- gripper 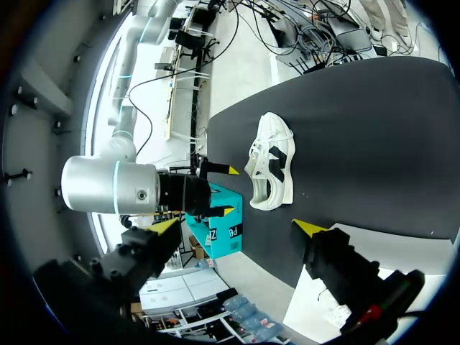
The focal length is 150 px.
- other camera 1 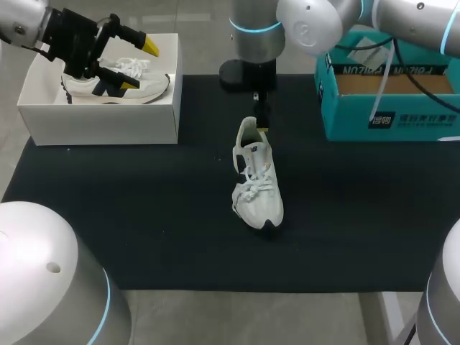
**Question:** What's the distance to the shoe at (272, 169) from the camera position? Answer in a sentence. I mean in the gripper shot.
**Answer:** From where the picture was taken, the shoe at (272, 169) is about 15.5 in away.

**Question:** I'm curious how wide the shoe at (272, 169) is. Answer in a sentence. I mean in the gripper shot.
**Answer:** For the shoe at (272, 169), the width is 4.9 in.

